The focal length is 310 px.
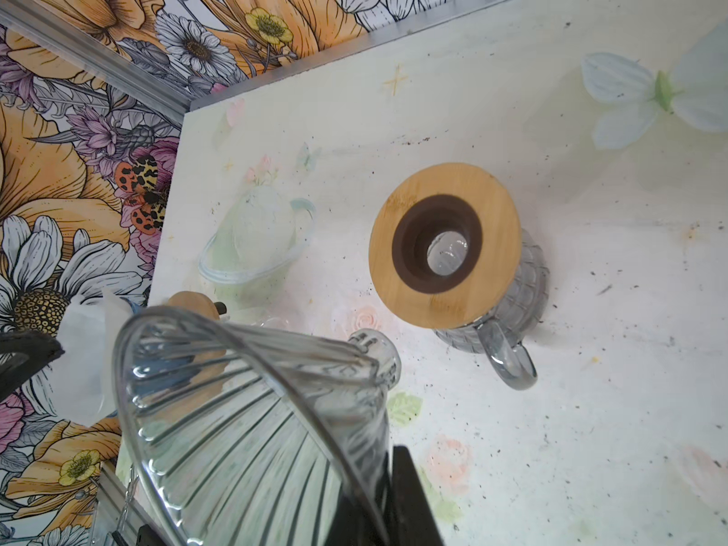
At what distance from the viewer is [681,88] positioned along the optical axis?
0.22 metres

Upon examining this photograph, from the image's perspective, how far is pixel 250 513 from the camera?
0.12m

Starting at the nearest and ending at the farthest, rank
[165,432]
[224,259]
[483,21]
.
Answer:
[165,432]
[483,21]
[224,259]

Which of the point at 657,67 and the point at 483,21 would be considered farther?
the point at 483,21

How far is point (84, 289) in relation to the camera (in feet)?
2.04

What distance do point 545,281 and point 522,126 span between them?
0.14 m

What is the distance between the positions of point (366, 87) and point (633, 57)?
0.27 meters

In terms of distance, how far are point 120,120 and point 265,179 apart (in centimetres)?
39.5

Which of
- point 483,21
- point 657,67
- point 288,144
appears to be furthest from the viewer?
point 288,144

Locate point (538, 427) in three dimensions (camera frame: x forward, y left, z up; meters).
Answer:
(0.232, -0.141, -0.117)

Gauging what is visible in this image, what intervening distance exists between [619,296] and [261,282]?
41.4 centimetres

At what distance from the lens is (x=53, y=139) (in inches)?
22.88

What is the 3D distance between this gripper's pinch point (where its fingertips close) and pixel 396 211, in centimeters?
15.6

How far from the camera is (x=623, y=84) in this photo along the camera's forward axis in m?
0.24

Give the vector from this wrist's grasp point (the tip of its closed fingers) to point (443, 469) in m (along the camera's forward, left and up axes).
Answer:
(0.177, -0.069, -0.113)

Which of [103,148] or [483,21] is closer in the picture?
[483,21]

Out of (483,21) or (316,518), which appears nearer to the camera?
(316,518)

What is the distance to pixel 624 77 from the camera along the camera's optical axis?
0.24m

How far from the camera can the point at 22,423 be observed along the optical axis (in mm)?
565

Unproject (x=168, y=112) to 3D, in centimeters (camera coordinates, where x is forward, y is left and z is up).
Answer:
(71.1, 42.1, 32.5)

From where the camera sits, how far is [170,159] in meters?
0.73

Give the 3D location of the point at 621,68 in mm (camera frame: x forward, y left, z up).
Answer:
(242, -208, 153)

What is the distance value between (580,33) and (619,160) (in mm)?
116

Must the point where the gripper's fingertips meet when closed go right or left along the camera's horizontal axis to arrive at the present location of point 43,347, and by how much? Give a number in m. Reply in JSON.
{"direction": "left", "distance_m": 0.167}

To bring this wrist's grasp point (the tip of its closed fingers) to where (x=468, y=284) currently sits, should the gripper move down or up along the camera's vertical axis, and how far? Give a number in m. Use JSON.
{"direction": "up", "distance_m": 0.048}

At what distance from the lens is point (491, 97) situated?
302mm

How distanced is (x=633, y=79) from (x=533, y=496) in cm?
31.8
